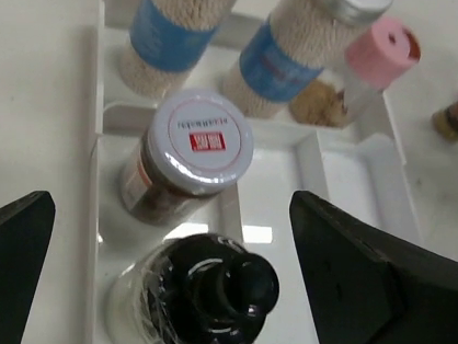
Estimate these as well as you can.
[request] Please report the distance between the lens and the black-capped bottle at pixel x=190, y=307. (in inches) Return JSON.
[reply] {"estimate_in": 6.8}
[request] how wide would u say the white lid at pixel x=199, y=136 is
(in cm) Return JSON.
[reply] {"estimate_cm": 6.0}
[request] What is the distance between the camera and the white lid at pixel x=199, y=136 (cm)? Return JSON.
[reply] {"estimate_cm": 23.9}
